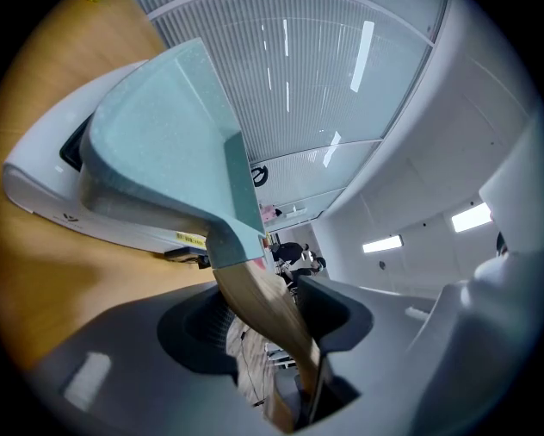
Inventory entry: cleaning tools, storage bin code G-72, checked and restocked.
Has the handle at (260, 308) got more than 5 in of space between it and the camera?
no
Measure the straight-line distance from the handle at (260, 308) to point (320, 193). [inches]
87.1 in
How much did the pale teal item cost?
Can't tell from the photo
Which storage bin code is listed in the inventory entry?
The storage bin code listed is G-72.
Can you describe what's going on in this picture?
A fisheye view shows a gripper holding a pale teal dustpan-like scoop with a wooden-looking handle near a white device, with people and a large ribbed panel in the background.
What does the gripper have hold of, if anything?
The wood-coloured handle of a scoop-like object
